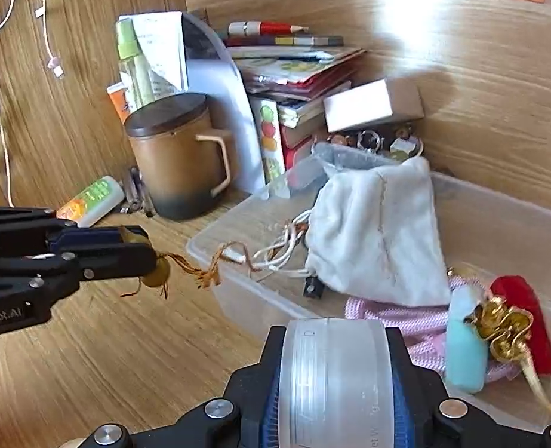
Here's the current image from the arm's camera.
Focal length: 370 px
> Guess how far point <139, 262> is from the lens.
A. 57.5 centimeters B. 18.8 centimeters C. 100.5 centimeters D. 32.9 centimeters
B
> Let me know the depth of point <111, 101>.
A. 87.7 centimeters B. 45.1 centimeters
B
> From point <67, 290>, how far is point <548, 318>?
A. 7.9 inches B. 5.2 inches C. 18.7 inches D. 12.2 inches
D
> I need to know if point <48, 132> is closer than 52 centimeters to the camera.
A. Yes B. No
A
